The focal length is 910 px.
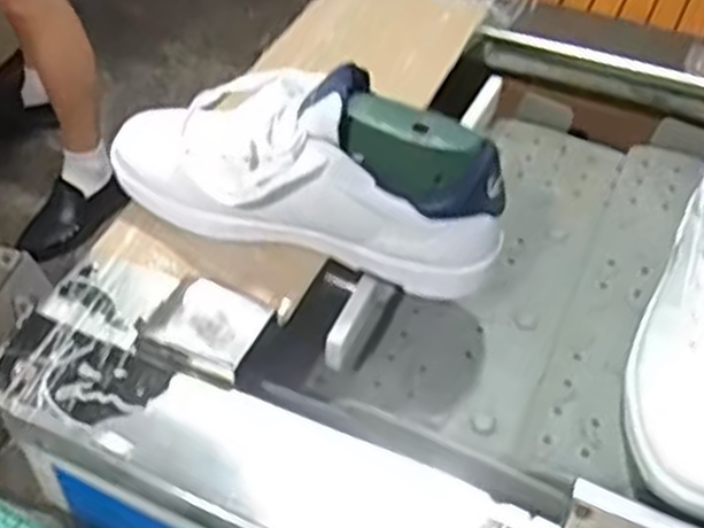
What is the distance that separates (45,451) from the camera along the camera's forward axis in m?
0.568

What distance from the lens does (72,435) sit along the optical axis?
552 millimetres

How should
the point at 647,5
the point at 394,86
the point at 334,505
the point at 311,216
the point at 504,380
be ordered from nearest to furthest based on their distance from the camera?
the point at 334,505
the point at 311,216
the point at 504,380
the point at 394,86
the point at 647,5

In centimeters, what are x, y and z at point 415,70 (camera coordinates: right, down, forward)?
(5.5, -16.9, 79.4)

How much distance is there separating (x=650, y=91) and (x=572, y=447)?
379mm

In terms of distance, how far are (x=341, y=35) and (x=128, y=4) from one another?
1641 mm

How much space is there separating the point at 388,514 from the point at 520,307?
238 mm

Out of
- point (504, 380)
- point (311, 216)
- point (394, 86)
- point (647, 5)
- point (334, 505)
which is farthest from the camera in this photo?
point (647, 5)

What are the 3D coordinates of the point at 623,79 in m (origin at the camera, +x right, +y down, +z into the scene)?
(0.248, -0.169, 0.846)

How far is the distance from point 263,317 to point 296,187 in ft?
0.291

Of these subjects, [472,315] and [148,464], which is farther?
[472,315]

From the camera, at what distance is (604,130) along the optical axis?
88.2 cm

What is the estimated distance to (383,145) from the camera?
0.572 metres

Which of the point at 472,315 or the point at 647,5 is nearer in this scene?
the point at 472,315

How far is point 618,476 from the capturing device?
0.592 metres

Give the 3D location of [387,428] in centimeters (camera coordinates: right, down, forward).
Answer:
(2.2, 10.3, 57.2)

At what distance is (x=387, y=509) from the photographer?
522 millimetres

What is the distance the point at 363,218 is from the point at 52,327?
0.222 m

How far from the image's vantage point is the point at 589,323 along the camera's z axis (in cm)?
68.4

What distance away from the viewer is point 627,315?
2.241 feet

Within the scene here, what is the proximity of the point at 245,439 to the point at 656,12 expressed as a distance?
2.676 feet

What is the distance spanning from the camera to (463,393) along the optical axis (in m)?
0.650
